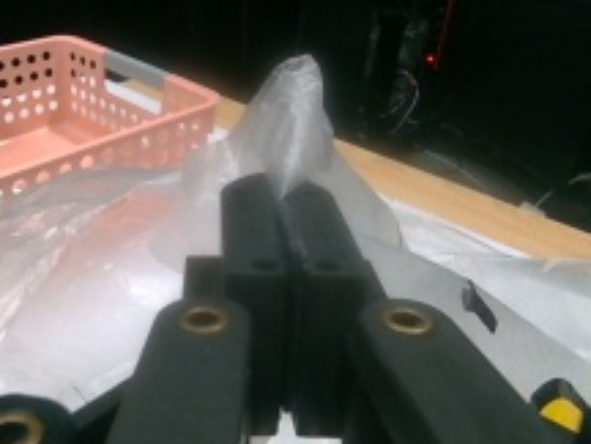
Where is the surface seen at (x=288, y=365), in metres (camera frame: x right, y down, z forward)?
(-0.001, 0.020, 0.084)

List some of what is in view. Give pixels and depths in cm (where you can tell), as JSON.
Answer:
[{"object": "bag", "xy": [97, 272]}, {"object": "basket", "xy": [56, 108], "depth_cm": 53.2}]

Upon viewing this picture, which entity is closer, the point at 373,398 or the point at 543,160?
the point at 373,398

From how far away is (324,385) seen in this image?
0.082 m

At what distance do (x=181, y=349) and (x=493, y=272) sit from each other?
0.292 metres

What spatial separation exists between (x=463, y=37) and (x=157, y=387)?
1.972 m

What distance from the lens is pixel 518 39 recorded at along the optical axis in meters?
1.740

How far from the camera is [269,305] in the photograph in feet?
0.264

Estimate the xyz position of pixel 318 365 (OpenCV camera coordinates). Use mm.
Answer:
(3, 19, 81)

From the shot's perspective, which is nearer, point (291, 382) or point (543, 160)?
point (291, 382)

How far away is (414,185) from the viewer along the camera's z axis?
1.717ft

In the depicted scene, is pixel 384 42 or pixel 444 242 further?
pixel 384 42

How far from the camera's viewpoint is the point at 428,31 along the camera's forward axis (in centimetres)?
189.6

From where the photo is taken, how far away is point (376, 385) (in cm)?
6.8

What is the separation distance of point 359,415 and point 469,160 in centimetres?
193.3

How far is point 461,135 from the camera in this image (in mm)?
1935

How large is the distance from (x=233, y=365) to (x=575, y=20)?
5.874 feet

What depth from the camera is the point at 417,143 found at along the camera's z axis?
6.450 feet
